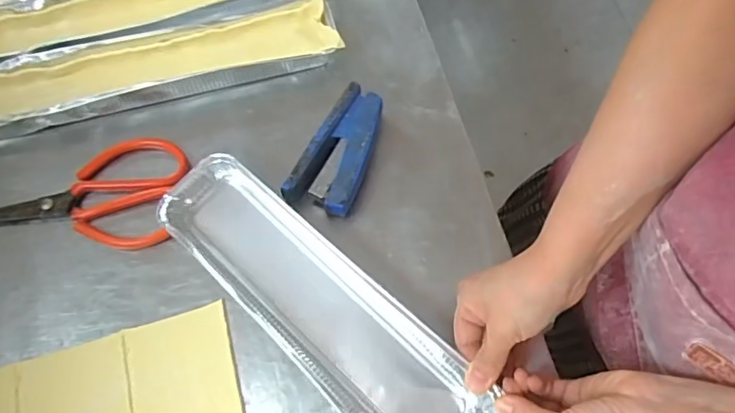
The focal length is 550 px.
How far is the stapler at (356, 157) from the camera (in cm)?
48.7
